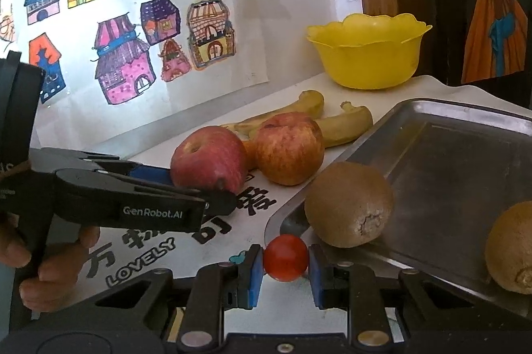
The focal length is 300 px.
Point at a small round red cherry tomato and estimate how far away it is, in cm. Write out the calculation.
Position in the image: (285, 258)
Endpoints: (285, 233), (285, 282)
Apparent size = 282 − 233 = 49 px
True size ≈ 2.3 cm
Depth = focal length × true size / apparent size = 300 × 2.3 / 49 = 14.1 cm
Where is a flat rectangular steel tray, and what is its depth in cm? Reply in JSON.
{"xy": [479, 160], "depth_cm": 25.4}
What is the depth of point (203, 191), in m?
0.20
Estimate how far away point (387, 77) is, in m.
0.43
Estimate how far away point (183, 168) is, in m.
0.23
